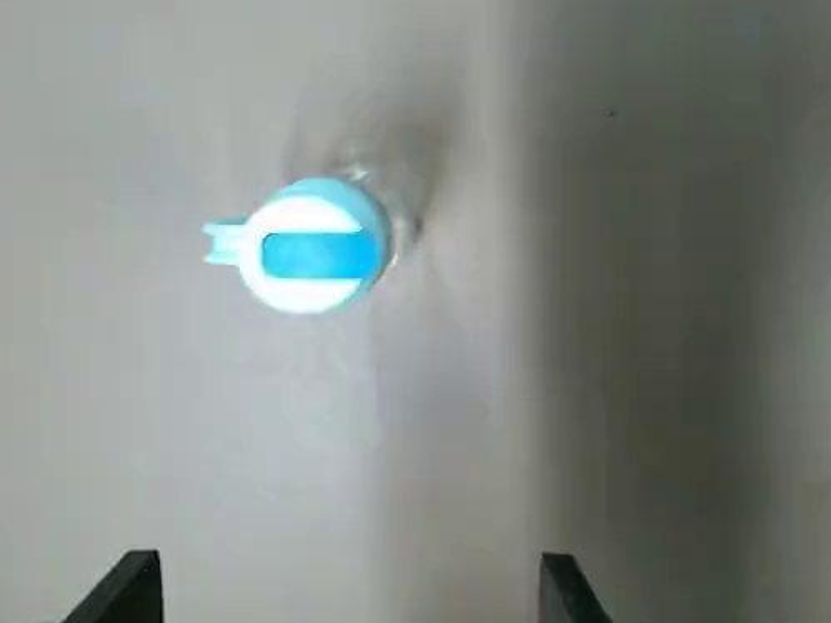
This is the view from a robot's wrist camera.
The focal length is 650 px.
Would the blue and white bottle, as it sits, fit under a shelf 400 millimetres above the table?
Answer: yes
